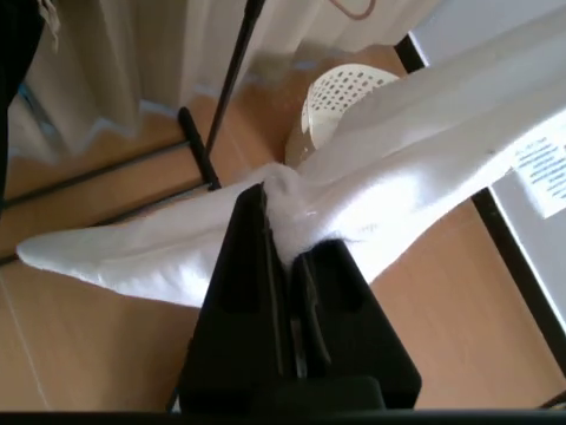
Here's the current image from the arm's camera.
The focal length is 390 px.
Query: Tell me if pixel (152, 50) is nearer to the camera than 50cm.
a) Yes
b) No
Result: b
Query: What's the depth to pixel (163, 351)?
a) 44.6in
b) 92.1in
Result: a
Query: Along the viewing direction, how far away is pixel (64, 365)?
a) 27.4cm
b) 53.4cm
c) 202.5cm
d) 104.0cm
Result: d
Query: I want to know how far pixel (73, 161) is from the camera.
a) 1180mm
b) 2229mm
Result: a
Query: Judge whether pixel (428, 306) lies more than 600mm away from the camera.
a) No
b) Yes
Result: b
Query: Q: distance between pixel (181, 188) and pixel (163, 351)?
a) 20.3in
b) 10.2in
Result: a
